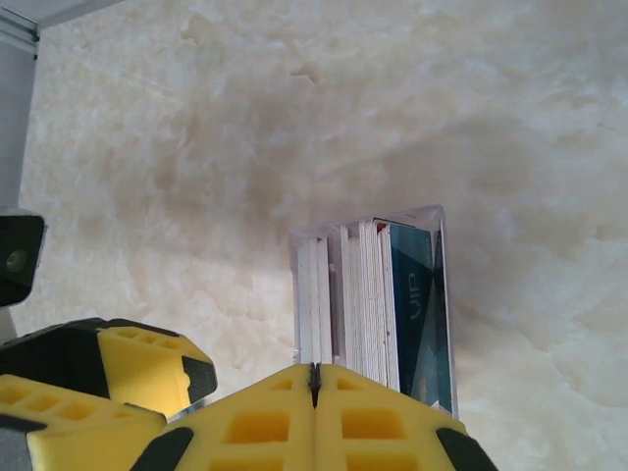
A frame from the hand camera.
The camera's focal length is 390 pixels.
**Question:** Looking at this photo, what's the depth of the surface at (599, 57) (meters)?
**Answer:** 0.196 meters

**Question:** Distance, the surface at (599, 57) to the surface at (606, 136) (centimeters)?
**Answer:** 4.2 centimeters

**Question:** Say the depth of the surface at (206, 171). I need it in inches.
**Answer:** 13.8 inches

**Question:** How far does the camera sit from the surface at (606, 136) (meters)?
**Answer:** 0.192 meters

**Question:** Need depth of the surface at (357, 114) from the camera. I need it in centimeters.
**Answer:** 27.0 centimeters

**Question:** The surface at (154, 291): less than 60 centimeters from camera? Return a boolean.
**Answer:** true

